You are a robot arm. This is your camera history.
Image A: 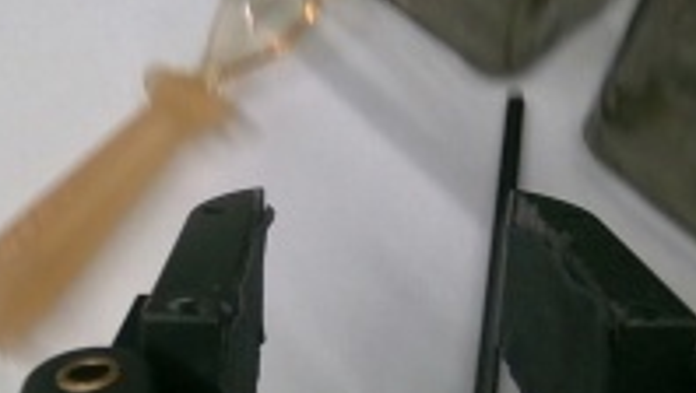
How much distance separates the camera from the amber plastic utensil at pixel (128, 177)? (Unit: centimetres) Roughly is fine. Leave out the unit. 17
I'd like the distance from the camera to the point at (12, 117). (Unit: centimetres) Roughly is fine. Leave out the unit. 20
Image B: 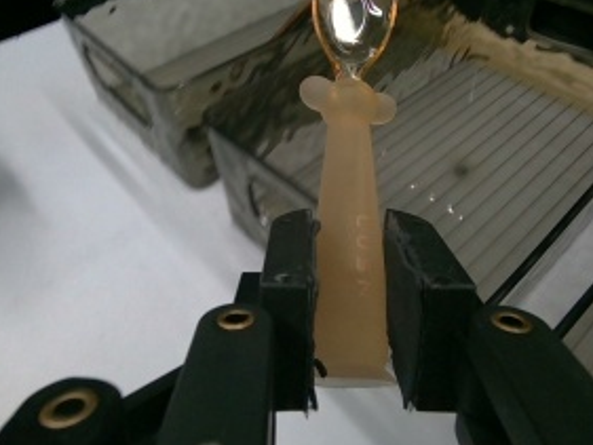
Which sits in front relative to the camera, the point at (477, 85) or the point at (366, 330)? point at (366, 330)
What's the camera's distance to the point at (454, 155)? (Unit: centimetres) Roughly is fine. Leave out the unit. 30
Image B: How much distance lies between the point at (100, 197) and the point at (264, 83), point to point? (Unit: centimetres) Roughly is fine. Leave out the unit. 14
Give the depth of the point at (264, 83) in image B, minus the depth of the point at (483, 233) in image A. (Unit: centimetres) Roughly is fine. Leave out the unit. 6
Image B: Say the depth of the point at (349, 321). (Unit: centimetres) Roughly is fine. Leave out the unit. 8
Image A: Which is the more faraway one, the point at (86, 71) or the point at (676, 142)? point at (86, 71)
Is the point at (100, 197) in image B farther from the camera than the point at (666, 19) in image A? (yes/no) yes
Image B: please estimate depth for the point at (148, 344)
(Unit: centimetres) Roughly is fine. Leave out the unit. 23
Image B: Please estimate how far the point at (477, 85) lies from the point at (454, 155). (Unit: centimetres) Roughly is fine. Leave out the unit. 8
